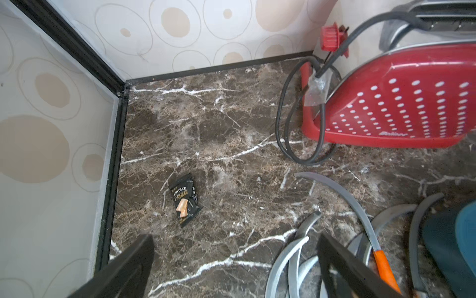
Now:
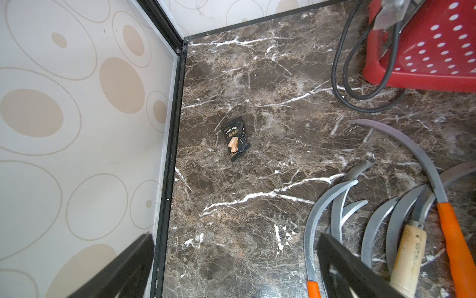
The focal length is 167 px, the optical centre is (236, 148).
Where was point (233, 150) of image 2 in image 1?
[182, 214]
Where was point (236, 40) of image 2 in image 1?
[183, 89]
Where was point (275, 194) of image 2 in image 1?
[231, 260]
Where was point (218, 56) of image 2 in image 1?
[164, 104]
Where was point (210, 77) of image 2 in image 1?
[156, 127]
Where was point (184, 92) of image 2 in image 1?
[124, 144]
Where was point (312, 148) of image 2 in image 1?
[265, 203]
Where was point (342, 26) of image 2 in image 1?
[281, 83]
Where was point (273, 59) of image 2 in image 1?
[221, 110]
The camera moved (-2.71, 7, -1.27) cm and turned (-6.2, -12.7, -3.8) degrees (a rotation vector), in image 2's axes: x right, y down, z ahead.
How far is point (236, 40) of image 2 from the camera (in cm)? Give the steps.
In image 1: (183, 89)
Lens distortion: small, but non-square pixels can throw off triangulation
Depth ≈ 43.1 cm
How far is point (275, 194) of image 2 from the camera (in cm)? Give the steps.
In image 1: (231, 260)
Lens distortion: small, but non-square pixels can throw off triangulation
Depth ≈ 31.3 cm
